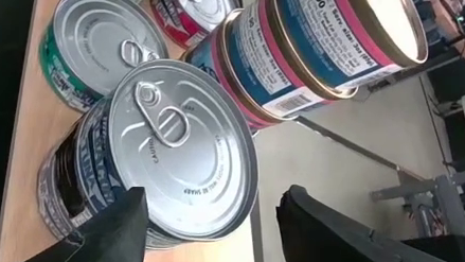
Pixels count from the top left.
[request] whats the distance to the silver-top can near (x=183, y=154) from the gripper fingers
A) 5 cm B) 3 cm
[reply] A
